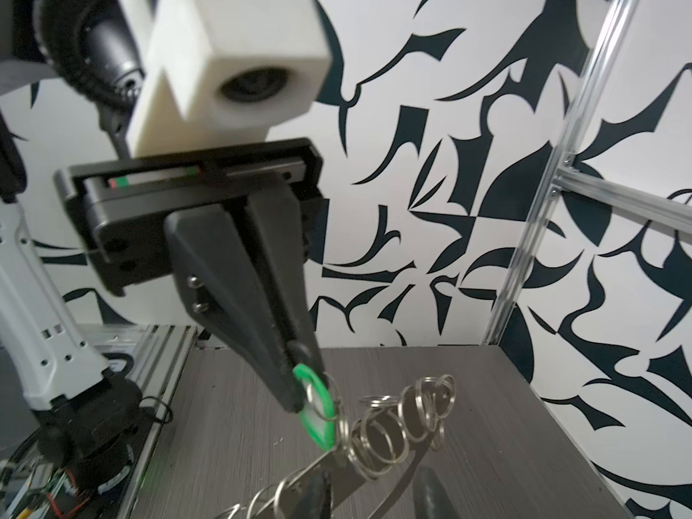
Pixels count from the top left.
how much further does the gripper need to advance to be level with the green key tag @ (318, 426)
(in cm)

Roughly 3.3 centimeters.

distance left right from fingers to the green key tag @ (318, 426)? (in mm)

Left 21 millimeters.

